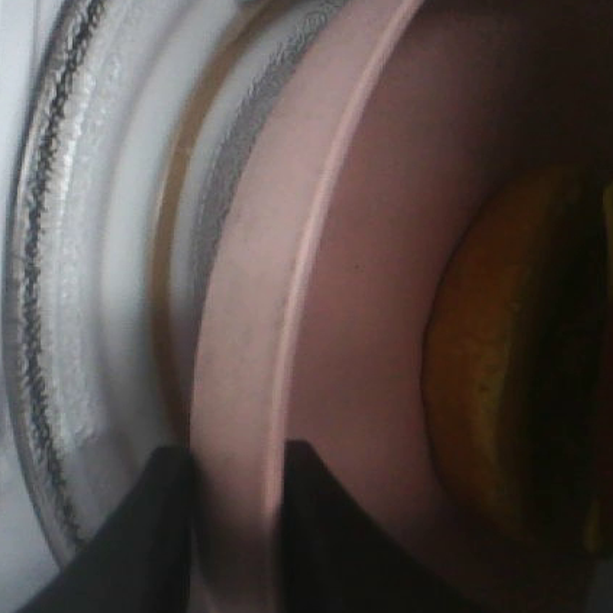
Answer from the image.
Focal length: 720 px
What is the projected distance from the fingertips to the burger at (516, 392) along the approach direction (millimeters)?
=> 55 millimeters
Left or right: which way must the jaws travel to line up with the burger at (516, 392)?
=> right
